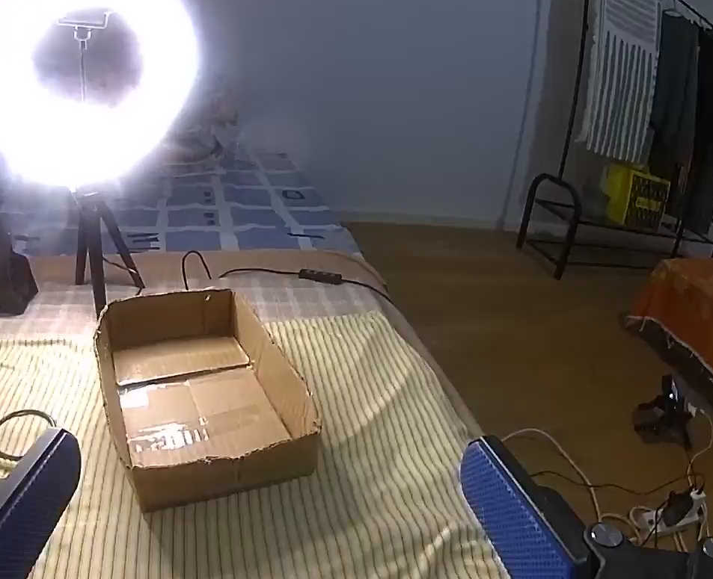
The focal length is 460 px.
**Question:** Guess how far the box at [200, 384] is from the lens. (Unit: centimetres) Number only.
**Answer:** 47.7

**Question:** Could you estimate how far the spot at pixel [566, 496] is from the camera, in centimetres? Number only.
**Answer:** 82.6

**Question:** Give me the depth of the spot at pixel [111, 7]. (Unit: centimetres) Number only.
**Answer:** 41.7

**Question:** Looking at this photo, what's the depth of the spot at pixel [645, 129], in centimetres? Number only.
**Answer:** 182.6

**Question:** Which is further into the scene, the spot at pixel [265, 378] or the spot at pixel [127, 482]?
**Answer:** spot at pixel [265, 378]

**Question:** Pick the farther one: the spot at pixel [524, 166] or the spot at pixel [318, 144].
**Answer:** spot at pixel [524, 166]

